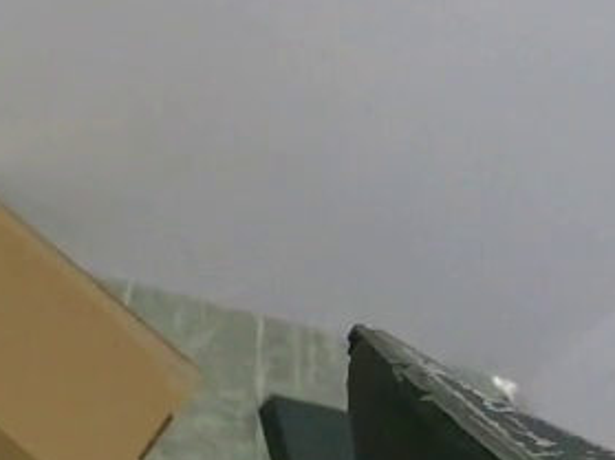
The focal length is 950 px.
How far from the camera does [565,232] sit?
3.329ft

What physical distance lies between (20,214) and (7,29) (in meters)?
0.190

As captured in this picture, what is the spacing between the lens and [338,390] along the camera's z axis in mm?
972

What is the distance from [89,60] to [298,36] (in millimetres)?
164

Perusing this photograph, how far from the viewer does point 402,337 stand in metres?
1.077

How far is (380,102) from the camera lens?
82.9 centimetres

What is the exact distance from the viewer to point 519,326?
1116 mm

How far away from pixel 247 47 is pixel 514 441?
0.671m

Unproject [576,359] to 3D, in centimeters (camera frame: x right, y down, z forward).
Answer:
(29.2, 14.6, 115.2)

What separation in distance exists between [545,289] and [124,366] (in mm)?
525

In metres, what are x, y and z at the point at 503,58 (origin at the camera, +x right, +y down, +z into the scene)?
(0.155, -0.141, 0.829)

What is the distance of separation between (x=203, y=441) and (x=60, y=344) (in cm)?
17.5

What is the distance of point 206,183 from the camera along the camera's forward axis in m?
0.841

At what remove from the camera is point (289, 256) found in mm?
936

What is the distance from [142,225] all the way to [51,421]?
0.255m

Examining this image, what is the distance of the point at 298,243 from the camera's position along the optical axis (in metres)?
0.926

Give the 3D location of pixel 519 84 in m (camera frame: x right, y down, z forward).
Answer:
(0.172, -0.123, 0.855)

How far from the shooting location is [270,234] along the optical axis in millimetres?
909
